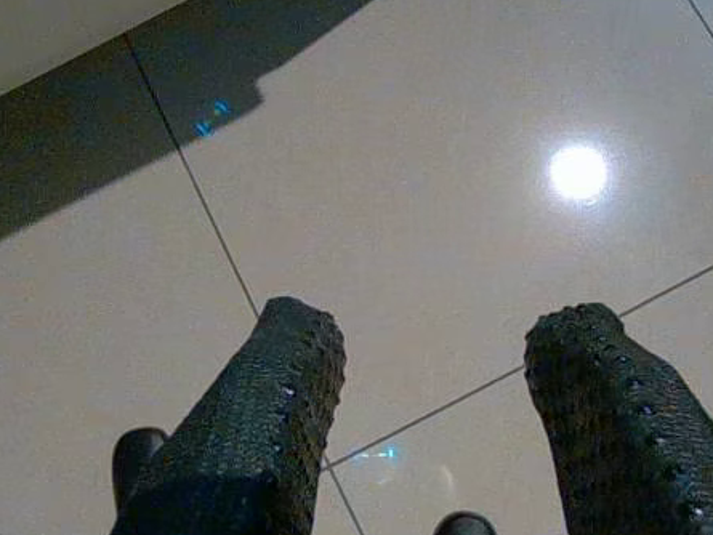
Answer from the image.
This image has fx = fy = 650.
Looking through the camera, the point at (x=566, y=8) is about 0.69 m away.
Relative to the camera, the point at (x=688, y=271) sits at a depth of 0.64 m.
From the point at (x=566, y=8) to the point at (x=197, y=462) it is 0.74 m.
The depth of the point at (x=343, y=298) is 0.67 m.
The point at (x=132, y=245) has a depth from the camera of 0.71 m.
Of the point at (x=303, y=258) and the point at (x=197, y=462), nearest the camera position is the point at (x=197, y=462).
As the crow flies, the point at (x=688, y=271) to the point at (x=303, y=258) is 0.39 m.
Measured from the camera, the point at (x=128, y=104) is 0.73 m away.
